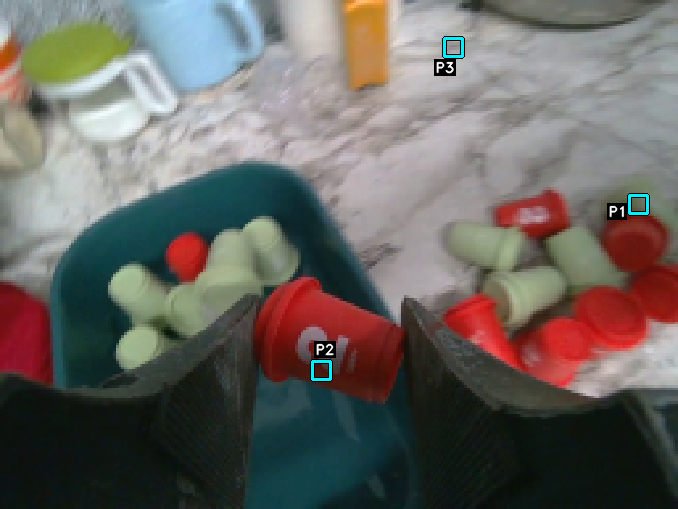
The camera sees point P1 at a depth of 27.3 cm.
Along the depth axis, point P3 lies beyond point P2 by 31.2 cm.
